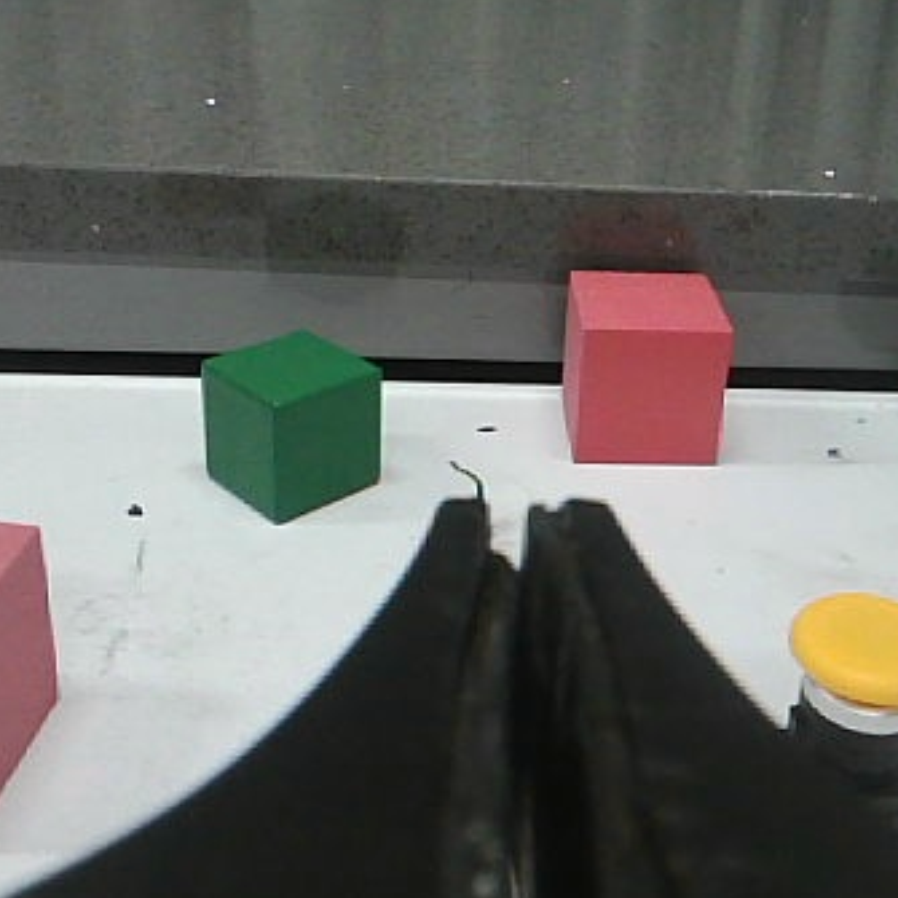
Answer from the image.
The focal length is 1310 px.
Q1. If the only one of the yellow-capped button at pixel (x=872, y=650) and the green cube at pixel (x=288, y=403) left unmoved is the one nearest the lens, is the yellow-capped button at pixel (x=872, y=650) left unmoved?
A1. Yes.

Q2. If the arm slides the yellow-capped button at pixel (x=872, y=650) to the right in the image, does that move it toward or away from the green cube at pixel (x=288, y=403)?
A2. Away from.

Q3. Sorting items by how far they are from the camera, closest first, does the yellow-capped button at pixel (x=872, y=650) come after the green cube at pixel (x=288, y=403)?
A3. No.

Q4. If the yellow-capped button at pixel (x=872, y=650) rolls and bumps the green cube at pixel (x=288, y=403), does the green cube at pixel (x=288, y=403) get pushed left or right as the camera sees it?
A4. Left.

